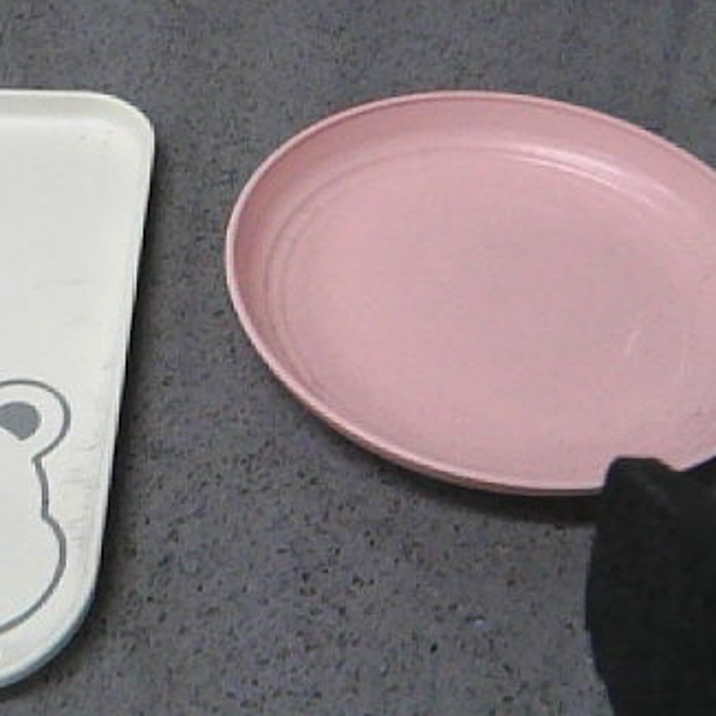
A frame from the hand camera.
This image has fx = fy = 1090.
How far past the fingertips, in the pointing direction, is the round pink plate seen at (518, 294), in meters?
Around 0.272 m.
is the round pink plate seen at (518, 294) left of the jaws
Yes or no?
No.
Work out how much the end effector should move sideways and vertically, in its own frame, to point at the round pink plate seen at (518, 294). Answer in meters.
Right 0.094 m / down 0.085 m.
